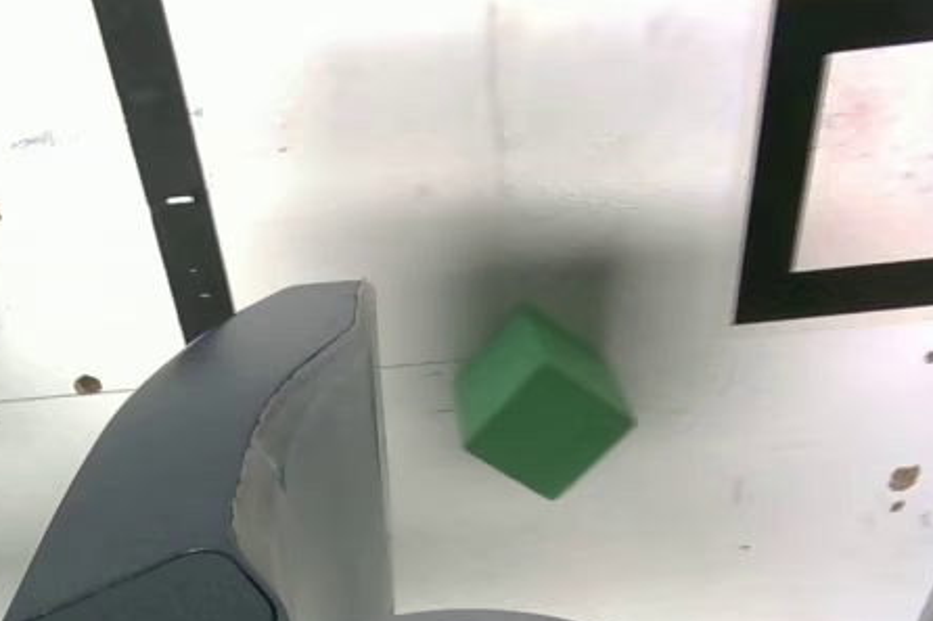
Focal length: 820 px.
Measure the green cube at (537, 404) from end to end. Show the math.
Actual size ≈ 5.4 cm
Opposite edges: (479, 351), (596, 459)
Size in the image = sqrt((596 - 479)^2 + (459 - 351)^2) = 159 px
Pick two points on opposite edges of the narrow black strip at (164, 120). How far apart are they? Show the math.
Actual size ≈ 1.9 cm
Opposite edges: (128, 130), (189, 114)
Size in the image = sqrt((189 - 128)^2 + (130 - 114)^2) = 63 px
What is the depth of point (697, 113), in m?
0.24
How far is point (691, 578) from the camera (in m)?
0.34
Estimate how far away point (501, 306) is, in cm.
27.7
